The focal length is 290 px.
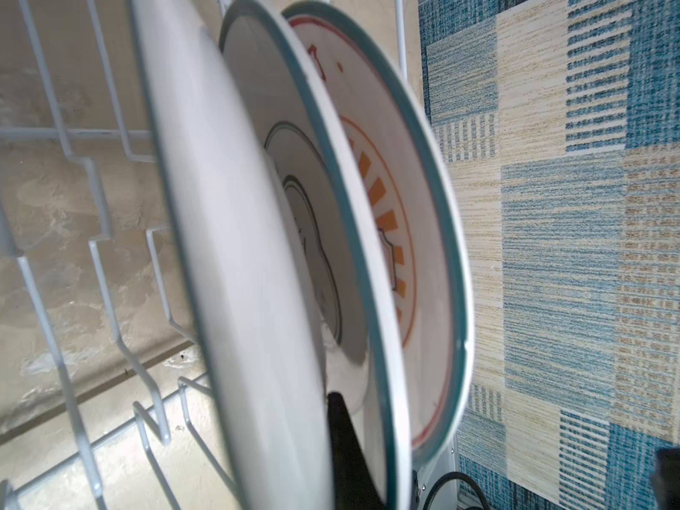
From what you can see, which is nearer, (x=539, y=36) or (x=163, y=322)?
(x=163, y=322)

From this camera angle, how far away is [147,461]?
0.598 feet

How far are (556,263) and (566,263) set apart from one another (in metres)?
0.013

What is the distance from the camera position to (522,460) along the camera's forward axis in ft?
2.020

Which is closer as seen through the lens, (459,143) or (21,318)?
(21,318)

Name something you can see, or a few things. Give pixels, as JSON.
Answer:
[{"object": "mid plate", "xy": [276, 97]}]

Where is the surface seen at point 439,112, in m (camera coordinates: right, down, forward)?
(0.180, -0.247, 0.534)

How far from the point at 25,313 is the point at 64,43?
13.3cm

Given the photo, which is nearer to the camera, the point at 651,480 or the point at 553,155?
the point at 553,155

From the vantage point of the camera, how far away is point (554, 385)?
0.538 m

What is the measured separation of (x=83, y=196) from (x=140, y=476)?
0.554 ft

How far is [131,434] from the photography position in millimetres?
174

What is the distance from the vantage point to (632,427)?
1.596ft

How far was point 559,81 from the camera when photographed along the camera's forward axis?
1.403 feet

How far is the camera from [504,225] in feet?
1.704

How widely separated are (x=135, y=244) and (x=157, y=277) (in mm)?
24

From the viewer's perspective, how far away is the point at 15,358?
0.431 ft

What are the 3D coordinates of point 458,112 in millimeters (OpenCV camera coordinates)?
(207, -237, 515)
